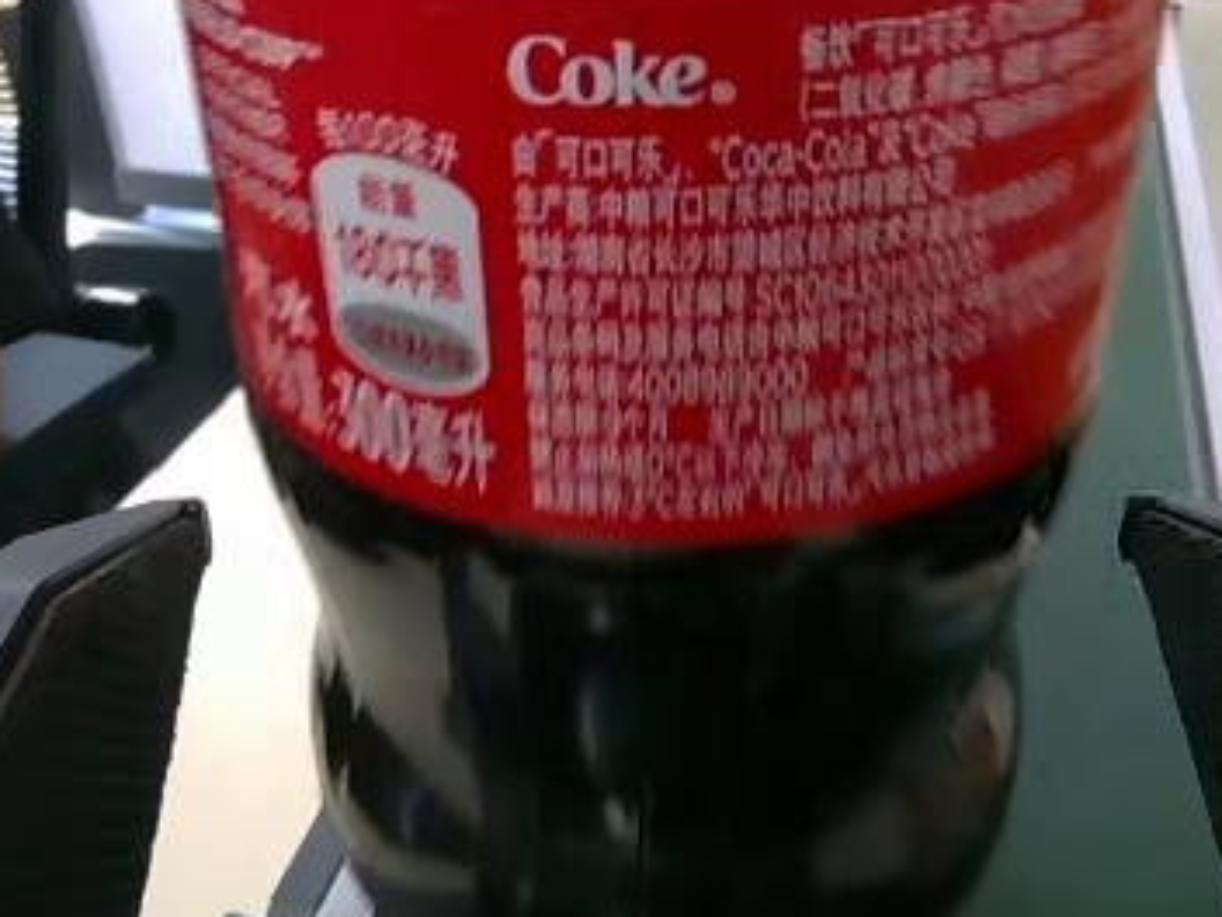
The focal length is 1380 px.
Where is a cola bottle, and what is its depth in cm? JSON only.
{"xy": [671, 227], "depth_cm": 6.8}
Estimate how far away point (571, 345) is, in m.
0.07
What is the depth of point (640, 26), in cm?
6.4
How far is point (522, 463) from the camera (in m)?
0.08
